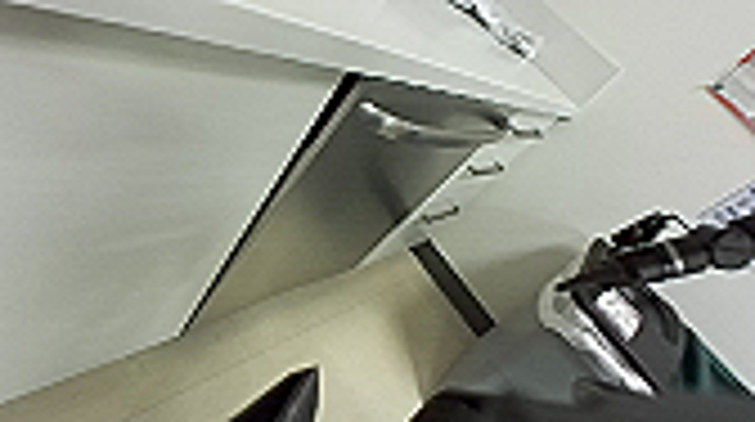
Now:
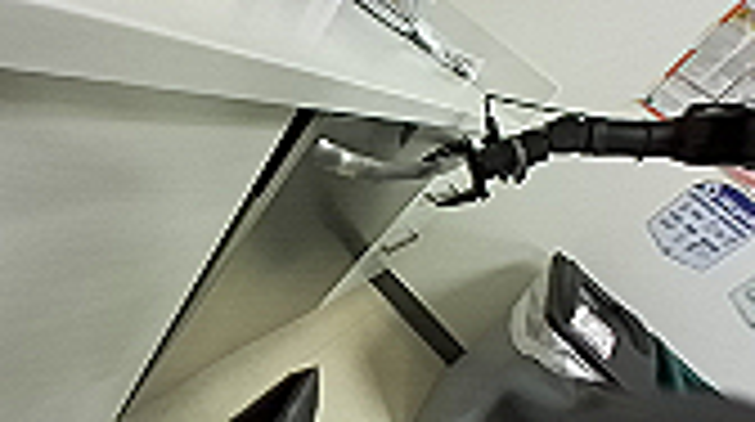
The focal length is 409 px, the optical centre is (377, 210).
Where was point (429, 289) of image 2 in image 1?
[466, 262]
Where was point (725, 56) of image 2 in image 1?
out of view
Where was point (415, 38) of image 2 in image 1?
[473, 12]
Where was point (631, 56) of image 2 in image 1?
[703, 39]
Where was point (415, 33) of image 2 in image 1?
[474, 7]
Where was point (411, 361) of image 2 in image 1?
[441, 328]
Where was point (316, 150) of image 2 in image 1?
[361, 112]
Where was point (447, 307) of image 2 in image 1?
[482, 281]
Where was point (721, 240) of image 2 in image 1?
out of view
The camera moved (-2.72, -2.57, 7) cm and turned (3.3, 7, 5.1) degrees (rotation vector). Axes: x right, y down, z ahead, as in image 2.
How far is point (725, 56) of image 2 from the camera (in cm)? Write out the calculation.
Match in image 1: out of view, so can't triangulate
Depth ~ 113.5 cm
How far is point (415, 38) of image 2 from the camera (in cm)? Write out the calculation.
Match in image 1: (473, 12)
Lens distortion: small
With the camera's turn undone = (473, 12) rotated by (-3.3, -7, -5.1) degrees = (404, 38)
Shift in x = 404 - 415 = -11 px
Pixels from centre = 404 - 377 = 27 px
Depth = (focal length * move right - pixels from centre * move ahead) / shift = (409 * (-2.72) - 27 * 7) / (-11) = (-1112.48 - 189) / (-11) = -1301.48 / (-11) = 118.3 cm
